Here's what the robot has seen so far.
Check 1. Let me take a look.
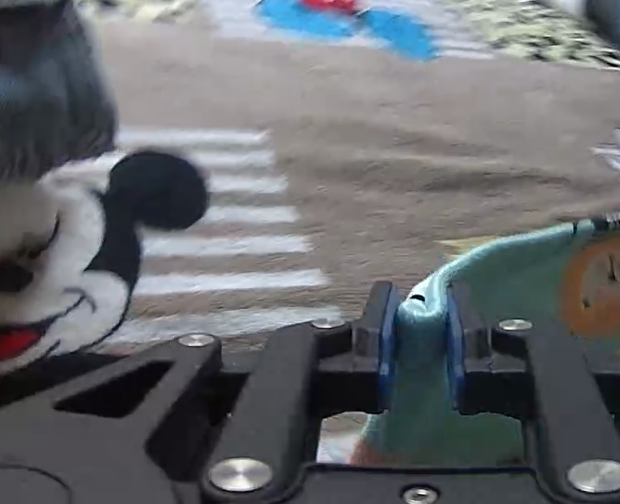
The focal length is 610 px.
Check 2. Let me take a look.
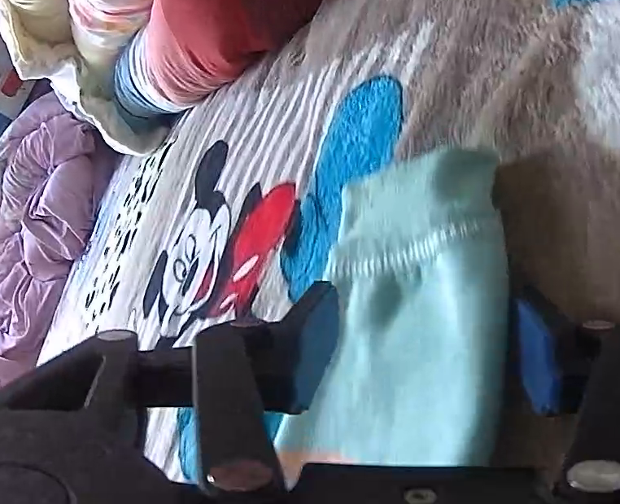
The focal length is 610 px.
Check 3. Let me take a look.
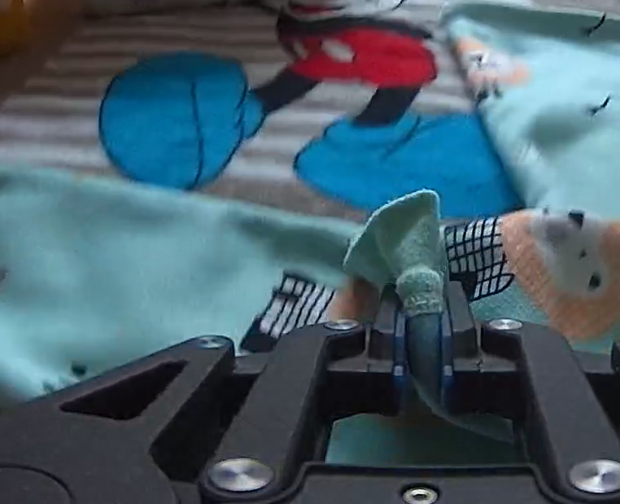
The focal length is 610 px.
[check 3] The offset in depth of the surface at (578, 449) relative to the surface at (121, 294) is -121mm.
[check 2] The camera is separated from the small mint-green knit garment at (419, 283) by 166mm.
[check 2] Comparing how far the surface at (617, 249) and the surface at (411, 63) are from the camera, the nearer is the surface at (617, 249).
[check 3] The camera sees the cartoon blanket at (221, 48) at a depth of 332mm.
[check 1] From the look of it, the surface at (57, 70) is 208mm from the camera.
